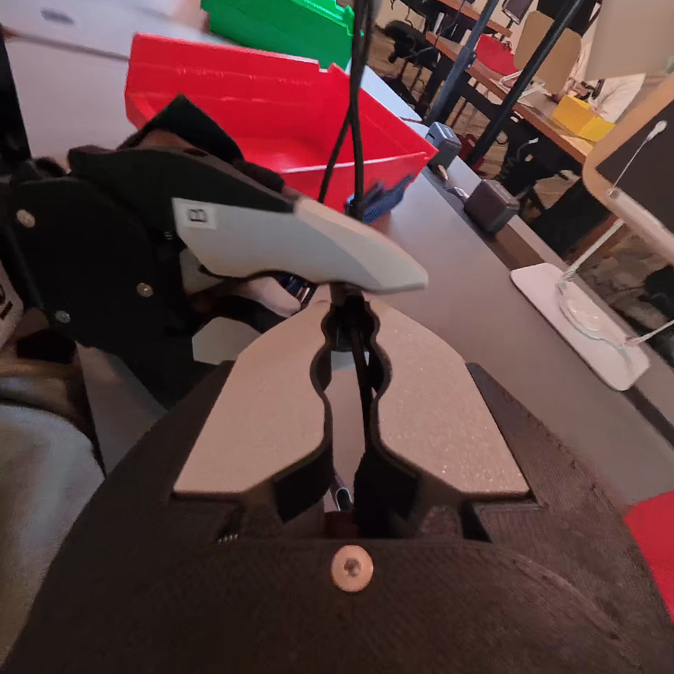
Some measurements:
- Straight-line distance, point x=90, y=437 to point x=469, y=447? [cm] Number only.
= 24.7
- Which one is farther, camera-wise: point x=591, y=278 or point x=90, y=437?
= point x=591, y=278
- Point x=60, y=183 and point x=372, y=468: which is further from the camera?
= point x=60, y=183
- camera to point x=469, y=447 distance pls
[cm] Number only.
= 7.2
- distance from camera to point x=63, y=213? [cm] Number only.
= 11.7
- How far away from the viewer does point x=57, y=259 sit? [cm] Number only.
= 12.8
